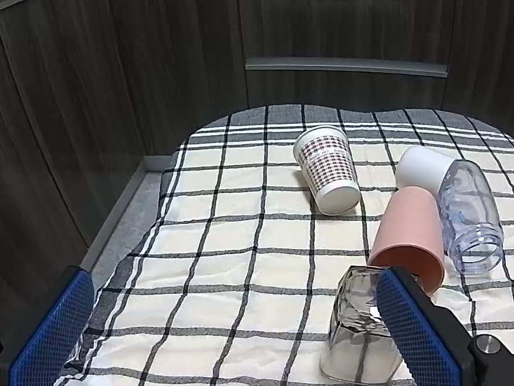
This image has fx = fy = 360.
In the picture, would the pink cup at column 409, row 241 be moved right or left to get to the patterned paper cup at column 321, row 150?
left
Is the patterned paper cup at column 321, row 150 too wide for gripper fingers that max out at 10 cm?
No
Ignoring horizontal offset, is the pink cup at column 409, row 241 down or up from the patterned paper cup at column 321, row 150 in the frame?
down
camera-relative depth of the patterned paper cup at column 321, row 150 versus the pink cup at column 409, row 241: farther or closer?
farther
